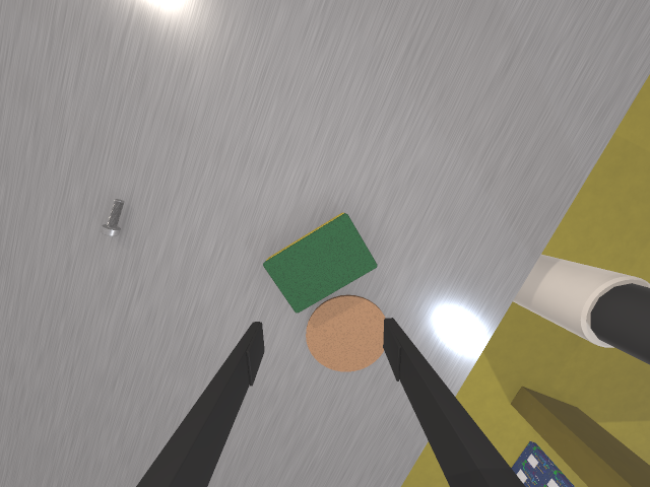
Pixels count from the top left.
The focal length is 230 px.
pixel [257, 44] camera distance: 22.4 centimeters
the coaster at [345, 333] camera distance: 27.8 centimeters
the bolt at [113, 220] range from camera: 24.2 centimeters
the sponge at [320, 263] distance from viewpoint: 23.8 centimeters
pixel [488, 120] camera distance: 24.1 centimeters
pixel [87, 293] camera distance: 26.7 centimeters
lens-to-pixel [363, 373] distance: 29.3 centimeters
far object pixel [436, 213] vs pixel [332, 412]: pixel [332, 412]
